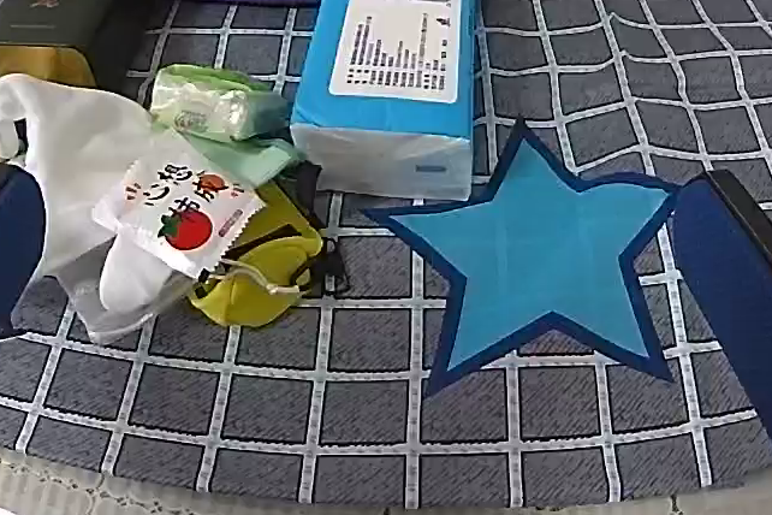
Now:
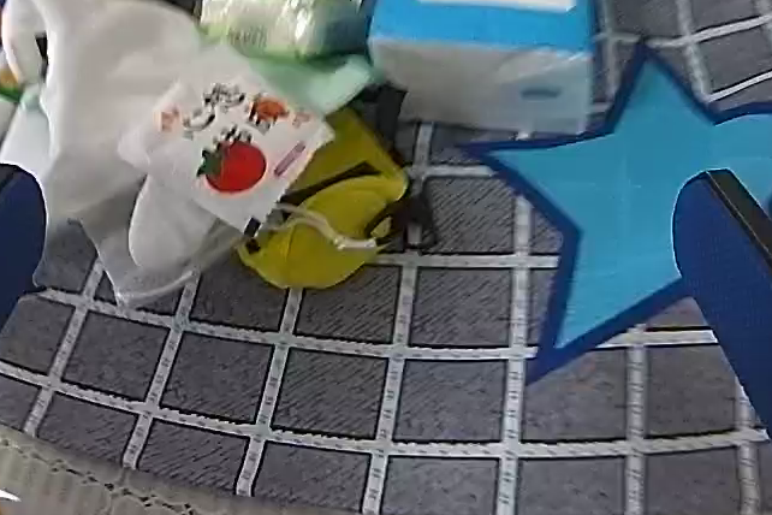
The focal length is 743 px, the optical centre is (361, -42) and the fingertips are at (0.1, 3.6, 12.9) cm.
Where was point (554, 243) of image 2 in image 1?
[443, 288]
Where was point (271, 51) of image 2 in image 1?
[210, 135]
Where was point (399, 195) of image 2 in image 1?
[317, 251]
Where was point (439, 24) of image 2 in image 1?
[347, 113]
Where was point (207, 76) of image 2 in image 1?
[160, 156]
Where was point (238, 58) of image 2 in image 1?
[184, 140]
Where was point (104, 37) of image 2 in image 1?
[73, 124]
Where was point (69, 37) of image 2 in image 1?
[46, 125]
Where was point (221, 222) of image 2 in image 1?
[178, 272]
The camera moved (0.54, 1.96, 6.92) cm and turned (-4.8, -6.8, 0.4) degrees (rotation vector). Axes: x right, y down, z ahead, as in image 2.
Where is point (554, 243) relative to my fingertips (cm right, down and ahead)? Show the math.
Match in image 1: (443, 288)
Lens distortion: too large to triangulate
Depth by eye ≈ 26.6 cm
Right of the camera ≈ 7.5 cm
Down from the camera ≈ 11.0 cm
From the fingertips = (right, down, depth) − fingertips = (7.5, 11.0, 26.6) − (0.1, 3.6, 12.9) = (7.4, 7.4, 13.7) cm
Between the fingers? no
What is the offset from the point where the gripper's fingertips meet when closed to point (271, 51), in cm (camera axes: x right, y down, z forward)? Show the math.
Match in image 1: (210, 135)
Lens distortion: too large to triangulate
Depth by eye ≈ 29.9 cm
Right of the camera = (x − centre x) × depth / focal length = (271 − 361) × 29.9 / 743 = -3.6 cm
Down from the camera = (y − centre y) × depth / focal length = (51 − (-42)) × 29.9 / 743 = 3.7 cm
From the fingertips = (right, down, depth) − fingertips = (-3.6, 3.7, 29.9) − (0.1, 3.6, 12.9) = (-3.7, 0.1, 17.0) cm
Between the fingers? no
